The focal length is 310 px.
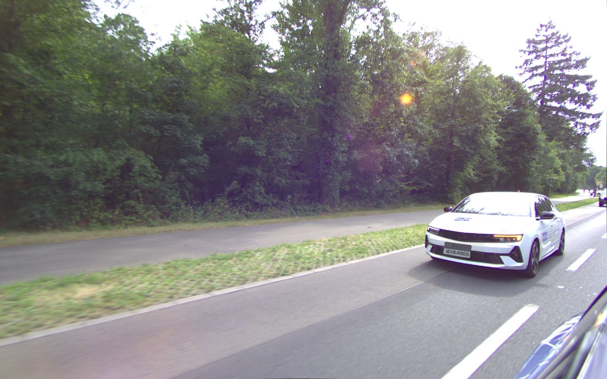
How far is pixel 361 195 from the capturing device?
804 inches

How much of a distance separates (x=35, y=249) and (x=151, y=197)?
515 cm

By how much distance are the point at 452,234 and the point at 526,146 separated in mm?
33363

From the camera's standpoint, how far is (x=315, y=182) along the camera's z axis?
861 inches

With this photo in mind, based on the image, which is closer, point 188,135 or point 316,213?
point 188,135

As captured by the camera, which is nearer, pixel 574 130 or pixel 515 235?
pixel 515 235

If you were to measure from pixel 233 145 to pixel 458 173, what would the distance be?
60.9ft

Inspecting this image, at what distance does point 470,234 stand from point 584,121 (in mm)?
57931

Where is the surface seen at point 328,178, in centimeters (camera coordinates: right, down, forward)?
(157, -36, 1700)

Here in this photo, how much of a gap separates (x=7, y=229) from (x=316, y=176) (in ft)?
57.0

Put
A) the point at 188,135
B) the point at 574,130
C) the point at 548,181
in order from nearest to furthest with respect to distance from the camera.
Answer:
the point at 188,135 < the point at 574,130 < the point at 548,181

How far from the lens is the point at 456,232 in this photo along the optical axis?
5903 millimetres

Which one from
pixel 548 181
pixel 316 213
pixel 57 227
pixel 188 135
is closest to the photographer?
pixel 57 227

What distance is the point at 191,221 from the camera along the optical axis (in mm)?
11081

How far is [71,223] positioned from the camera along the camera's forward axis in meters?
9.12

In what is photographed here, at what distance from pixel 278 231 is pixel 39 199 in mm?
6574

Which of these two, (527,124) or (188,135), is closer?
(188,135)

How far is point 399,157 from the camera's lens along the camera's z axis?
60.9 ft

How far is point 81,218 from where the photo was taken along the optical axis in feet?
31.6

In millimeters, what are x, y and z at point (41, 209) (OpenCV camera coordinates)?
(-6773, 595, 8240)

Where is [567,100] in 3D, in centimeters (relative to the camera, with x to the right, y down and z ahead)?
(4045, -1239, 4735)

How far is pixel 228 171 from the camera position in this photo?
1762 cm

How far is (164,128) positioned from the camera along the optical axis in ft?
40.0
